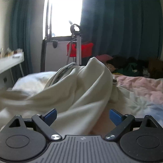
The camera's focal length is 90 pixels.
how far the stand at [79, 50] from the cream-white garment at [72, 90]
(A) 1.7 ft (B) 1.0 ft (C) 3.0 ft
(C)
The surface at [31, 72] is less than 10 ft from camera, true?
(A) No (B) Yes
(B)
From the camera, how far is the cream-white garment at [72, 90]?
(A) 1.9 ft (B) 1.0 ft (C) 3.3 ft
(B)
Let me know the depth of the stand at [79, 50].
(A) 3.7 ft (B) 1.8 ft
(A)
